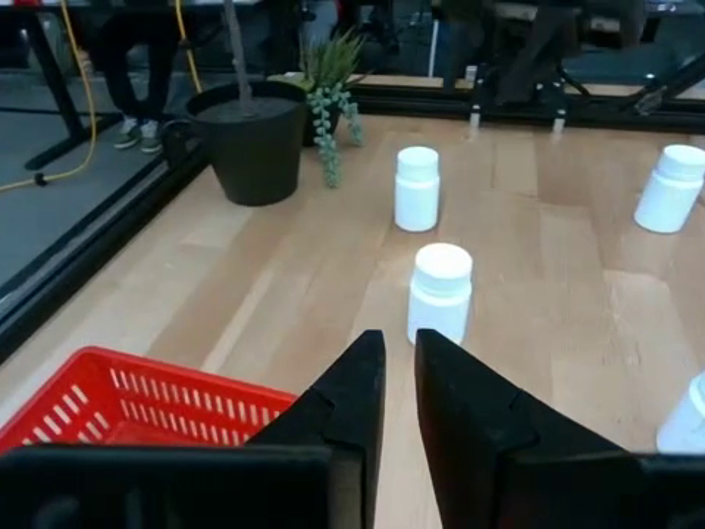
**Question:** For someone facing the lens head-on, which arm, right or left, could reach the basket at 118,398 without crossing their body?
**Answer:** right

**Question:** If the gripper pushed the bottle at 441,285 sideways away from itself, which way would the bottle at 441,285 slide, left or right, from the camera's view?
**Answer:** right

